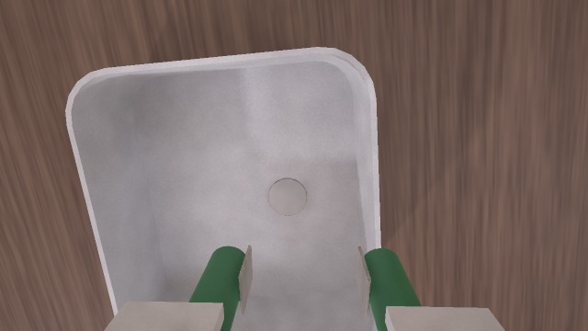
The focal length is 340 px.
In order to align with the tray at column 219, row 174, should the arm translate left or right? -> left
Is the gripper going to be short of point column 500, row 276 even after moving 3 cm in the direction it points? Write 1 for yes and 0 for no. -> 1
For the fingertips to meet point column 93, row 327, what sideways, vertical and forward/back shift is required (centimeters)? A rough figure will do. Number only. Positive means right and down and forward. -> -13, 10, 7
Which way should the end effector shift to line up with point column 500, row 276, left or right? -> right
How far should I advance the hand so its fingertips are level with the tray (centimeters)? A rough figure will do. Number only. -> 8
how far till the fingertips are even with point column 42, row 153
(in centimeters) A rough figure will do. Number only. -> 8
